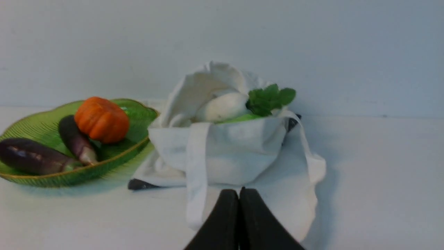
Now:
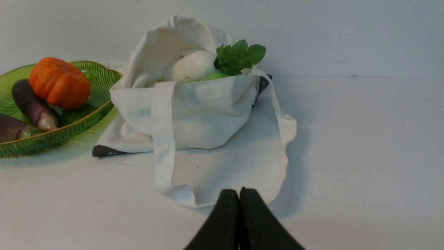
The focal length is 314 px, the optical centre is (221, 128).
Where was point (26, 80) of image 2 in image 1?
[72, 117]
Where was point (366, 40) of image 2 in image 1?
[396, 82]
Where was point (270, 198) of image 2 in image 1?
[300, 236]
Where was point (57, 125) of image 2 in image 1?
[97, 159]
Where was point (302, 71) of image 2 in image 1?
[331, 111]
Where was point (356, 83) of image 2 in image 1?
[386, 124]
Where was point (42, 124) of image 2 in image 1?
[83, 158]
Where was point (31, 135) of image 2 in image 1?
[74, 169]
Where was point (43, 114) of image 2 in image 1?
[84, 148]
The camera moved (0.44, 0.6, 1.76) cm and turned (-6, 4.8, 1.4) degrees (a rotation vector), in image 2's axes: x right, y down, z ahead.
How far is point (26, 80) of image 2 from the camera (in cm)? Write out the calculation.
Same point in image 1: (72, 117)
Lens distortion: small
With the camera's turn undone = (72, 117) rotated by (6, -4.8, -1.4) degrees = (36, 87)
Parallax in x = 36 - 26 = 10 px
Pixels from centre = 36 - 221 = -185 px
Depth = (focal length × move right - pixels from centre × move ahead) / parallax = (314 × 0.44 - (-185) × 1.76) / 10 = (138.16 - (-325.6)) / 10 = 463.76 / 10 = 46.4 cm
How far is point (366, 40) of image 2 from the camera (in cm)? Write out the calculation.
Same point in image 1: (396, 82)
Lens distortion: small
With the camera's turn undone = (396, 82) rotated by (6, -4.8, -1.4) degrees = (365, 47)
Parallax in y = 47 - 40 = 7 px, too small to triangulate
Depth by eye ≈ 52.4 cm
